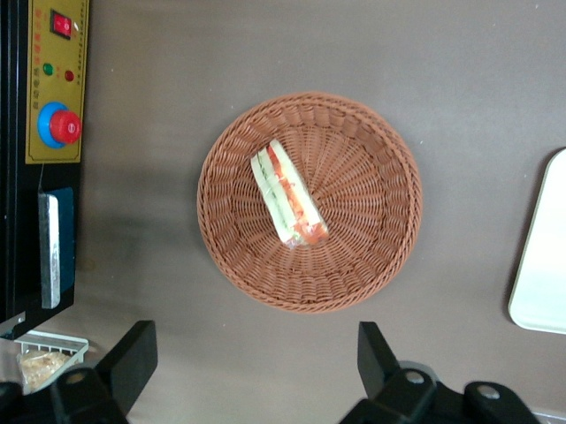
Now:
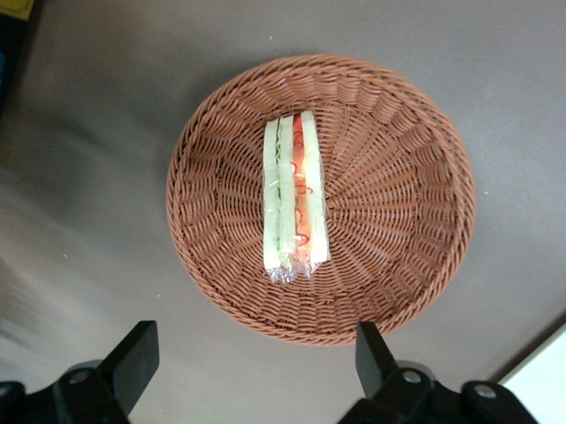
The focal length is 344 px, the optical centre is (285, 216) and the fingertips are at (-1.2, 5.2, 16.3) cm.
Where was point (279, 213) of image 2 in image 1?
[279, 206]
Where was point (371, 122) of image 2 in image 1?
[319, 129]
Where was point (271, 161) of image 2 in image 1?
[262, 179]
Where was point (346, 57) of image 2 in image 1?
[281, 96]
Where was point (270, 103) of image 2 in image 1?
[247, 146]
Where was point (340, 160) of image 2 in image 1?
[309, 162]
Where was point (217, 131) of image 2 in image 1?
[220, 178]
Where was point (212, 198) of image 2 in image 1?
[235, 228]
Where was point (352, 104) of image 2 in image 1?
[301, 124]
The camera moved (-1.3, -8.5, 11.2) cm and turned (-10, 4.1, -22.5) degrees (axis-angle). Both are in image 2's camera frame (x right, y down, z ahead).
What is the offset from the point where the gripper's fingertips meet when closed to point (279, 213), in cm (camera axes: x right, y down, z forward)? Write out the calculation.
Same point in image 1: (279, 206)
Lens distortion: small
Corrected for the turn = (279, 206) rotated by (10, -4.1, 22.5) degrees = (271, 140)
Parallax in y = 140 - 213 = -73 px
Pixels from centre = 140 - 216 = -76 px
Depth = (focal length * move down - pixels from centre * move ahead) / parallax = (344 * (-8.5) - (-76) * 11.2) / (-73) = (-2924 - (-851.2)) / (-73) = -2072.8 / (-73) = 28.4 cm
Right of the camera = (x - centre x) * depth / focal length = (279 - 285) * 28.4 / 344 = -0.5 cm
Down from the camera = (y - centre y) * depth / focal length = (213 - 216) * 28.4 / 344 = -0.2 cm
From the fingertips = (right, down, depth) - fingertips = (-0.5, -0.2, 28.4) - (-1.2, 5.2, 16.3) = (0.7, -5.4, 12.1) cm
Between the fingers? no
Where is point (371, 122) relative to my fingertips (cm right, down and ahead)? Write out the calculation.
Same point in image 1: (319, 129)
Lens distortion: small
Corrected for the turn = (319, 129) rotated by (10, -4.1, 22.5) degrees = (340, 80)
Parallax in y = 80 - 122 = -42 px
Pixels from centre = 80 - 216 = -136 px
Depth = (focal length * move down - pixels from centre * move ahead) / parallax = (344 * (-8.5) - (-136) * 11.2) / (-42) = (-2924 - (-1523.2)) / (-42) = -1400.8 / (-42) = 33.4 cm
Right of the camera = (x - centre x) * depth / focal length = (371 - 285) * 33.4 / 344 = 8.3 cm
Down from the camera = (y - centre y) * depth / focal length = (122 - 216) * 33.4 / 344 = -9.1 cm
From the fingertips = (right, down, depth) - fingertips = (8.3, -9.1, 33.4) - (-1.2, 5.2, 16.3) = (9.5, -14.3, 17.1) cm
Between the fingers? no
